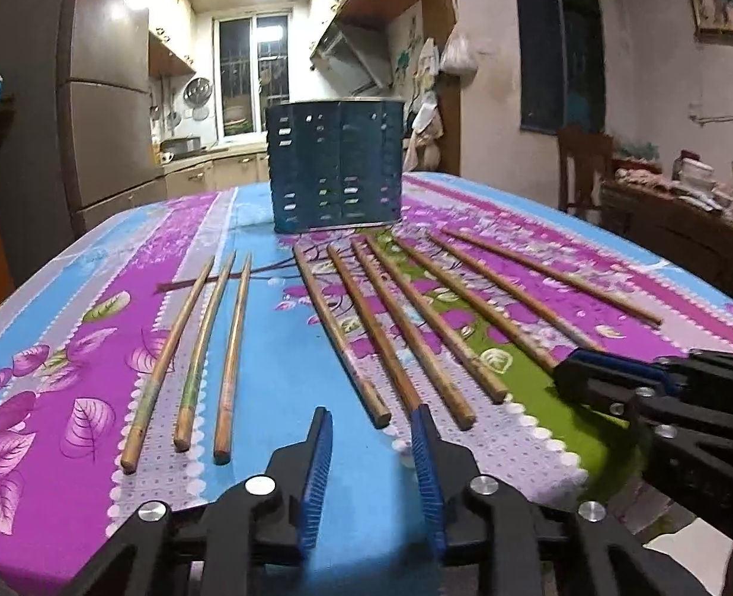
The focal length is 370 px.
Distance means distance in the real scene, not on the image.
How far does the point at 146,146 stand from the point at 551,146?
193.1 cm

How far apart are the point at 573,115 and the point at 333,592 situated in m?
2.408

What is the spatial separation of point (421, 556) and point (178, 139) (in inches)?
126.55

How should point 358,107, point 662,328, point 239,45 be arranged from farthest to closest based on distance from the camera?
point 239,45, point 358,107, point 662,328

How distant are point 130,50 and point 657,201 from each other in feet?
5.643

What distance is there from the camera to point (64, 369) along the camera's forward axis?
167 millimetres

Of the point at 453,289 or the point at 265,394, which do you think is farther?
the point at 453,289

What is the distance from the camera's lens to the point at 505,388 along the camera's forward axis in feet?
0.482

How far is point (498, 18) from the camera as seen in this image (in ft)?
4.313

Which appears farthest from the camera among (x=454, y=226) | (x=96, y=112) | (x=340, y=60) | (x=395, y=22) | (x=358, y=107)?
(x=340, y=60)

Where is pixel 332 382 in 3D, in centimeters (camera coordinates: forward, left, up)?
(16.4, 1.6, -3.8)

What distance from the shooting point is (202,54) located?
2.704m

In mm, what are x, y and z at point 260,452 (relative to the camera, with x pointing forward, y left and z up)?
(126, 41, -58)

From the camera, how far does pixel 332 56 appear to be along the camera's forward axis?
241.0cm

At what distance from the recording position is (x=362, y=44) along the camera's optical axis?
6.567 feet

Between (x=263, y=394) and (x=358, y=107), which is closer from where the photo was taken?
(x=263, y=394)

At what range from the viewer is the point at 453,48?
1.309 m

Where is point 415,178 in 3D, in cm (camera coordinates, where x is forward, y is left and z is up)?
(74.9, -10.3, 25.7)

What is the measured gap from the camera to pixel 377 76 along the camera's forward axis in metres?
2.109

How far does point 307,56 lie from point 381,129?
3.496m

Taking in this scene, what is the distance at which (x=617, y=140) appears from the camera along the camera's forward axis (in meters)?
1.688

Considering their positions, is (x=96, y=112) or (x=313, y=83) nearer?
(x=96, y=112)

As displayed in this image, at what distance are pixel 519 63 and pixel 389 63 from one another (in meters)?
0.978
